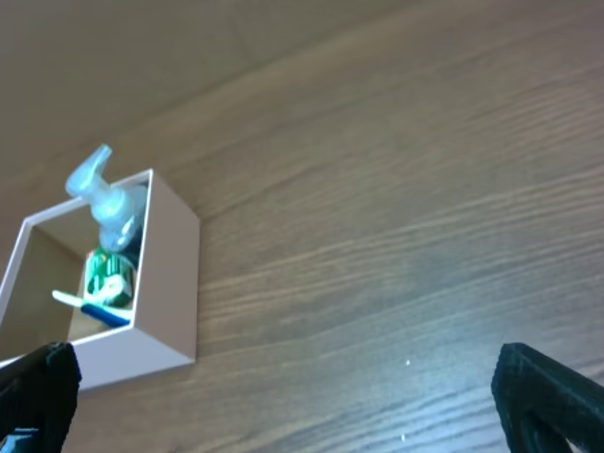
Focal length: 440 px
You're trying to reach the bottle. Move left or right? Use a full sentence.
Relative to the gripper, the bottle is on the left.
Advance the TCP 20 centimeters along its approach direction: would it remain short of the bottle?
yes
